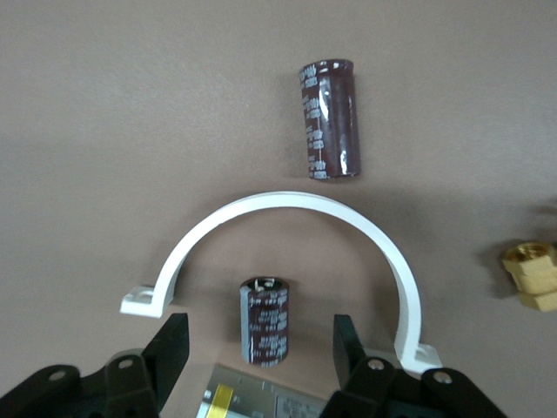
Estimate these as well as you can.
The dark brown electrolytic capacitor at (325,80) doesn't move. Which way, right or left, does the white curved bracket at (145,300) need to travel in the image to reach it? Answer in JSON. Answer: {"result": "right"}
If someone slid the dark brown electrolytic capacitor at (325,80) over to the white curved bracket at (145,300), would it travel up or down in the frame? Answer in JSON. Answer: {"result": "down"}
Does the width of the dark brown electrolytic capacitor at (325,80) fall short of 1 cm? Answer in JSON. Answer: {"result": false}
